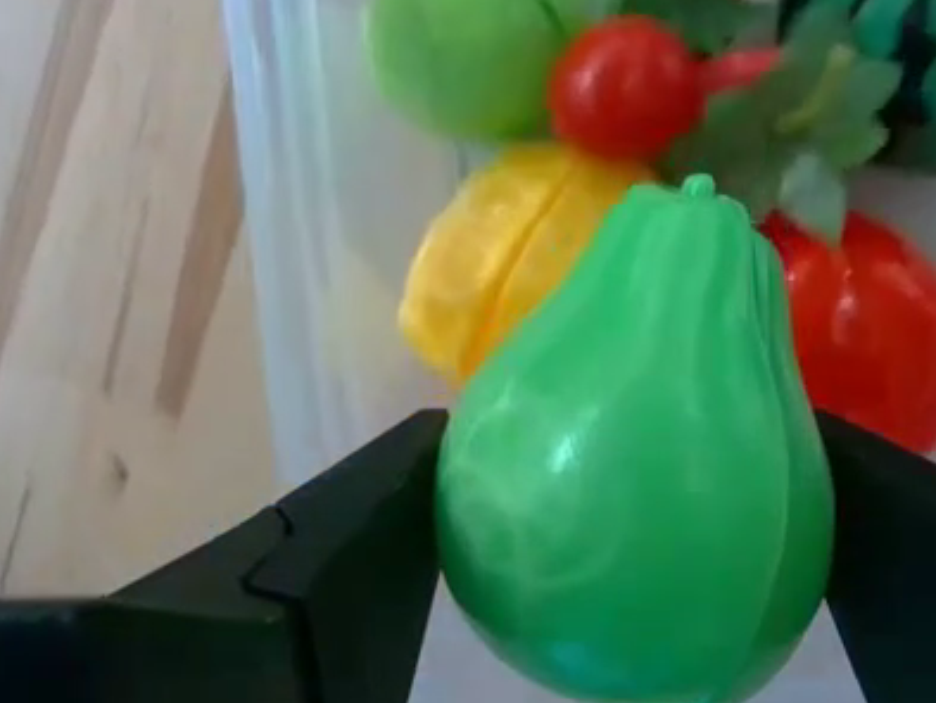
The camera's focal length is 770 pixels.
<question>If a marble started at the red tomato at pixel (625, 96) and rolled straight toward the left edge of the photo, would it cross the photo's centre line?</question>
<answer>Yes</answer>
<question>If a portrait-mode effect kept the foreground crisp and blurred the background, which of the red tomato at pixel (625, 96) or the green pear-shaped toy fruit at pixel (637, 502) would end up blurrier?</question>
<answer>The red tomato</answer>
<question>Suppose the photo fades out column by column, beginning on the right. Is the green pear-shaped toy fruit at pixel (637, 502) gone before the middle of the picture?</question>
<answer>Yes</answer>
